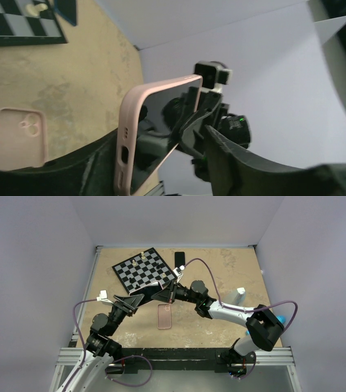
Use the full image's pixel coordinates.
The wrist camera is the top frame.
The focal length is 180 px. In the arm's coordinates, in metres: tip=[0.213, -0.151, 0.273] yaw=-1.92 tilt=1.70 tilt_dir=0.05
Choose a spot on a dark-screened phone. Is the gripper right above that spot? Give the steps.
Dark-screened phone: at (167, 118)
Spot straight below the gripper: (166, 128)
Offset right in the image ≈ -0.007 m
Offset up in the image ≈ 0.004 m
Image right, in the arm's axes = (cos(yaw), sin(yaw)) = (cos(-1.92), sin(-1.92)) = (-0.342, -0.940)
Image up, in the arm's axes = (-sin(yaw), cos(yaw)) = (0.940, -0.342)
Move = offset right × image right + offset up × image up = -0.007 × (-0.342, -0.940) + 0.004 × (0.940, -0.342) = (0.006, 0.005) m
Goal = tip + move = (0.213, -0.151) + (0.006, 0.005) = (0.219, -0.146) m
Length of the move = √(0.006² + 0.005²) = 0.008 m
Lined up (within 0.02 m)? 0.008 < 0.02, so yes
